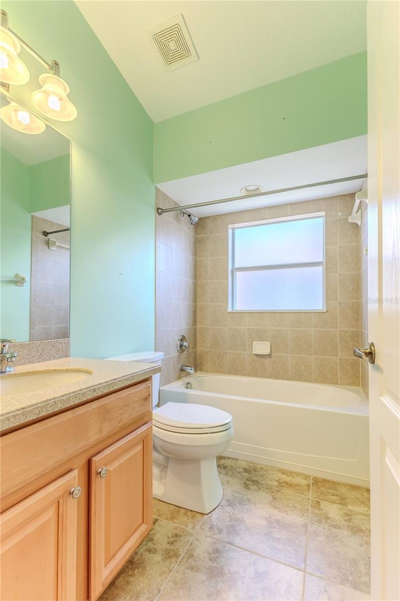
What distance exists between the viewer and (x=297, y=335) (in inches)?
102

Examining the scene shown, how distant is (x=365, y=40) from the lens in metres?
1.55

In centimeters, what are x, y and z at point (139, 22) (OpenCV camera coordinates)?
(-36, -165, 157)

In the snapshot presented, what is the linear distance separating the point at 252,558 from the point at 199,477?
42cm

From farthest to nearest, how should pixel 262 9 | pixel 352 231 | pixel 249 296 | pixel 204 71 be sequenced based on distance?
pixel 249 296, pixel 352 231, pixel 204 71, pixel 262 9

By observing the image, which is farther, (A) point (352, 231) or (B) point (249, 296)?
(B) point (249, 296)

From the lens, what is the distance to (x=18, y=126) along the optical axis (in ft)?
3.92

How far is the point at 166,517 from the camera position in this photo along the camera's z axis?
142cm

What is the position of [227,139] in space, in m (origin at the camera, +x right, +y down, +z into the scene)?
(0.20, -1.20, 1.97)

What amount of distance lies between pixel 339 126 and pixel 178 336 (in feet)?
6.66

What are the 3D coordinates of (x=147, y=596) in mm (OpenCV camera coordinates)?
(-200, 1130, 1011)

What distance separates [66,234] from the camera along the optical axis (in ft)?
4.65

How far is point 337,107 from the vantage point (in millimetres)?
1672

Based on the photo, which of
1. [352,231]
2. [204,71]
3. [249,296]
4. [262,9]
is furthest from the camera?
[249,296]

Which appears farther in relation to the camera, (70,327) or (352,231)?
(352,231)

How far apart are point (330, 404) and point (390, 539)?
5.89 feet

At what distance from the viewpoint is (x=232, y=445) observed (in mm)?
2027

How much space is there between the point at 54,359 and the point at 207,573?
45.7 inches

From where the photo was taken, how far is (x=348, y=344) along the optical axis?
2.39 m

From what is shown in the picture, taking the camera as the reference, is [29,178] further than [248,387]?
No

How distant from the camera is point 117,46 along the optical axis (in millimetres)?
1706

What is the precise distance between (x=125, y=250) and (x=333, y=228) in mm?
1897

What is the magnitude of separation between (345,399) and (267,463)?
865 millimetres
